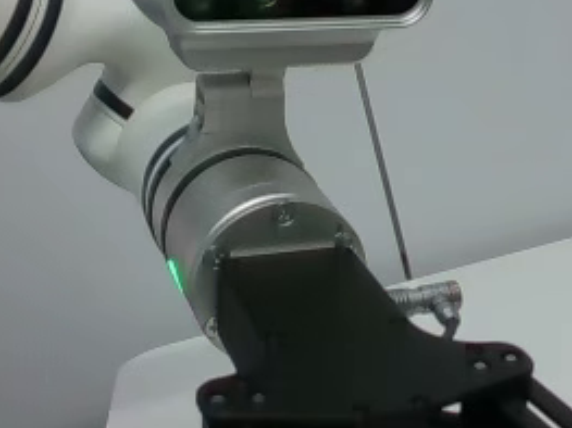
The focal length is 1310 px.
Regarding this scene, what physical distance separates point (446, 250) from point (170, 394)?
20.6cm

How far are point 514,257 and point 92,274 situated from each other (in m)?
0.273

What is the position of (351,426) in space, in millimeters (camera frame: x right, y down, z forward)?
(18, 60, 370)

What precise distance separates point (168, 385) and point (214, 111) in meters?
0.324

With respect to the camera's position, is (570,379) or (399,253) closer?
(570,379)

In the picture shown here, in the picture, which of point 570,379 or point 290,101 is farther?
point 290,101

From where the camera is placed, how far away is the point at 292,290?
432 millimetres

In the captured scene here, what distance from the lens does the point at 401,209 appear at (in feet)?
2.788

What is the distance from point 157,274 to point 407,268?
0.533 feet

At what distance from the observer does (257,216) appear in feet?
1.527

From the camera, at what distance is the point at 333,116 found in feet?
2.750

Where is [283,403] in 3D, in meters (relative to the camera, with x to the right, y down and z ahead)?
(-0.001, 0.054, 0.377)

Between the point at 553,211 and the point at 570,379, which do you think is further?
the point at 553,211

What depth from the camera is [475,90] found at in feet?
2.733

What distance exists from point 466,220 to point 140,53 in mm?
327

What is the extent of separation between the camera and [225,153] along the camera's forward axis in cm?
50.5

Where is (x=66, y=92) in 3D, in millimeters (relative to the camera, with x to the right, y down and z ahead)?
(-136, -76, 828)

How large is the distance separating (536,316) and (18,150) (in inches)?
13.26

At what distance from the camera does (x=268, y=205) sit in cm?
46.7

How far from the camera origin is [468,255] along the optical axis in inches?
33.85

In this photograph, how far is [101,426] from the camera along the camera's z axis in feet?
2.899
